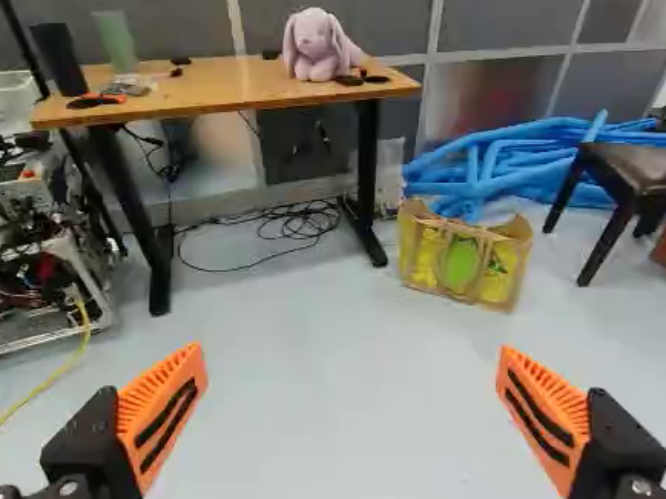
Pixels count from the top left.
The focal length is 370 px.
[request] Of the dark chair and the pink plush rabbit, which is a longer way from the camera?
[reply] dark chair
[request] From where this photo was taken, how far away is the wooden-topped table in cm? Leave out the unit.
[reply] 103.6
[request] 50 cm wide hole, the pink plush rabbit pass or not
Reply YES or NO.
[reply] YES
